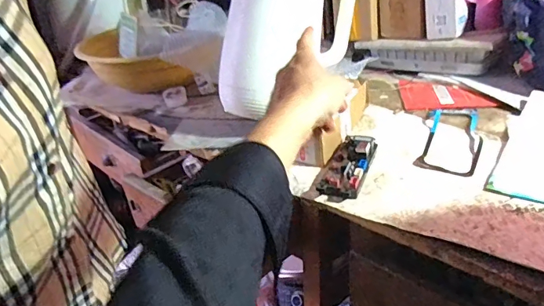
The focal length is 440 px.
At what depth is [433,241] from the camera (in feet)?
1.661

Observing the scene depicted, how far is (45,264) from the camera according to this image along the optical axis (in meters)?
0.461

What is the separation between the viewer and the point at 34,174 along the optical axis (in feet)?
1.384

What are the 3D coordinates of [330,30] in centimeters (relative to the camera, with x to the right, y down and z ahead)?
(10.2, -21.4, 77.6)

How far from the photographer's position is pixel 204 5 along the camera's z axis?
3.800ft

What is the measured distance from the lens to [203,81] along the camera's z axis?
95.8cm

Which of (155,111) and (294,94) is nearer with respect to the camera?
(294,94)

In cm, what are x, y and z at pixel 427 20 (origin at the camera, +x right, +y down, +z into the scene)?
(31.3, -26.7, 89.0)

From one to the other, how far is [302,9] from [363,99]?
187mm

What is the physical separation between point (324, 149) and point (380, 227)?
7.14 inches

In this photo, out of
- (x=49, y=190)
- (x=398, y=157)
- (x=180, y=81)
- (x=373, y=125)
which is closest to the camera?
(x=49, y=190)

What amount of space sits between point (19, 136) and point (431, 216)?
0.452 metres

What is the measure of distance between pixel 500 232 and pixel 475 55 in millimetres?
480

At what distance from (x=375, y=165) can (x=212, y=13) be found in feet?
2.229

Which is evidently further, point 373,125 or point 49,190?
point 373,125

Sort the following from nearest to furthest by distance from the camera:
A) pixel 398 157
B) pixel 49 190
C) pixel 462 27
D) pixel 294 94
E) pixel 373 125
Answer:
pixel 294 94, pixel 49 190, pixel 398 157, pixel 373 125, pixel 462 27

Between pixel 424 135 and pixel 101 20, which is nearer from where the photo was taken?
pixel 424 135

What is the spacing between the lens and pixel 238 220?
288mm

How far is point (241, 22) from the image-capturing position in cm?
73.2

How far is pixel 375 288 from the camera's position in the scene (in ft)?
1.927

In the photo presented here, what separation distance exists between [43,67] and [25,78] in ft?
0.103

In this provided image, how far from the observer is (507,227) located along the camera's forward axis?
0.506m

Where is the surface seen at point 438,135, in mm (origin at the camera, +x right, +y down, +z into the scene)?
(266, -28, 707)
